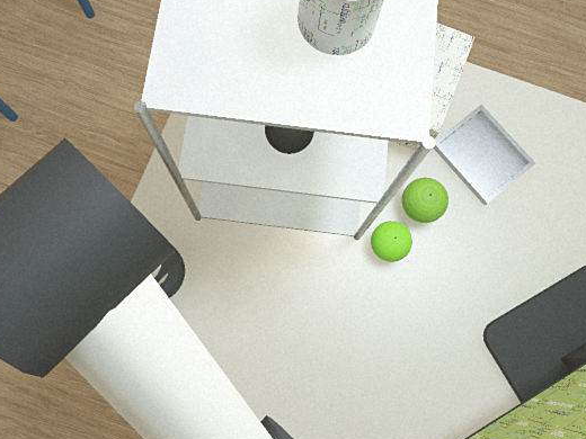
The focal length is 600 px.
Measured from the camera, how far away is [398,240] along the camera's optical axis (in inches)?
33.41

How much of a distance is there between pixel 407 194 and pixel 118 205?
68.2cm

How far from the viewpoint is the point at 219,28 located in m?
0.510

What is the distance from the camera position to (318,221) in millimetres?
899

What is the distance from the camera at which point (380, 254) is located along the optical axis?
33.92 inches

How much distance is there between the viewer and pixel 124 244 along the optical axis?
237 millimetres

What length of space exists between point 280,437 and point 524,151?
2.304ft

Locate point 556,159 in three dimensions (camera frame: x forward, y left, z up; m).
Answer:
(0.943, -0.414, 0.095)

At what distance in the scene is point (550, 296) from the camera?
2.905ft

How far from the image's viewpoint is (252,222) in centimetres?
89.5

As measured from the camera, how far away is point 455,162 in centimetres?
91.9

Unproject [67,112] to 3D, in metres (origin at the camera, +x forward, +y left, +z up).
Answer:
(1.696, 0.641, 0.306)

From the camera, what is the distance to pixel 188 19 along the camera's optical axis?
51.1 centimetres

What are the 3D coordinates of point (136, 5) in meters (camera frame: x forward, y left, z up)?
(1.777, 0.467, 0.644)
